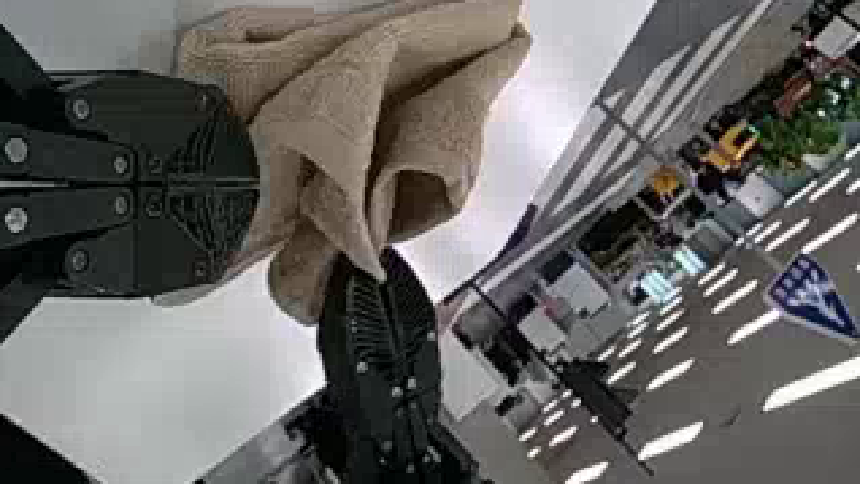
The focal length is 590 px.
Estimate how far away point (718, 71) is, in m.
6.39
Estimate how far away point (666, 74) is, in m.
4.81
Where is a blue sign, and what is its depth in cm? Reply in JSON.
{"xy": [801, 296], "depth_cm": 302.1}
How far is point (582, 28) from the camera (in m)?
0.50
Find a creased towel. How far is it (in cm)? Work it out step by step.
Pixel: (361, 87)
Endpoints: (349, 16), (371, 274)
Apparent size = √((371 - 349)² + (274 - 16)²) = 259 px
True size ≈ 12.0 cm
Depth = focal length · true size / apparent size = 590 · 12.0 / 259 = 27.3 cm
